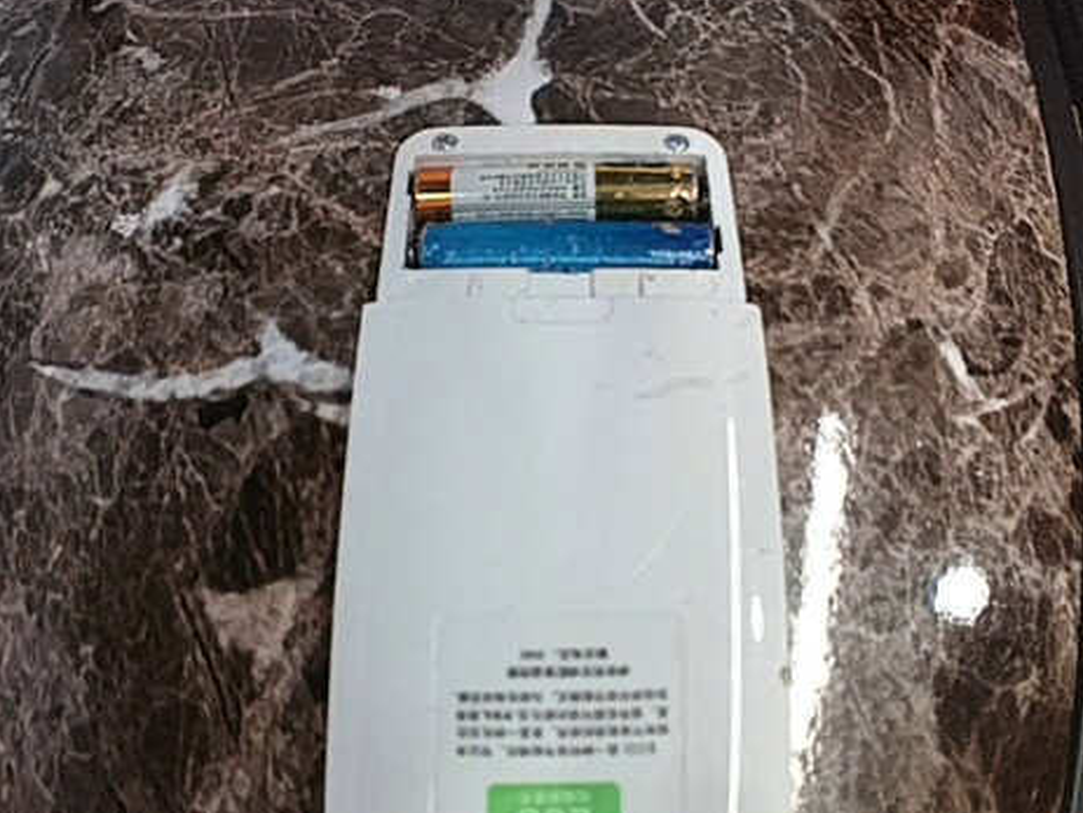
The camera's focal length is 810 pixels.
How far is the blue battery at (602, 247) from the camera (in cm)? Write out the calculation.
True span ≈ 4.2 cm
Edge pixels: (420, 247), (713, 247)
Span in the image = 713 - 420 = 293 px
Depth = focal length · true span / span in the image = 810 · 4.2 / 293 = 11.6 cm
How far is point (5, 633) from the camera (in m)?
0.107
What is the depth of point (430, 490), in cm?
9.7
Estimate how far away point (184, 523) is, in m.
0.113
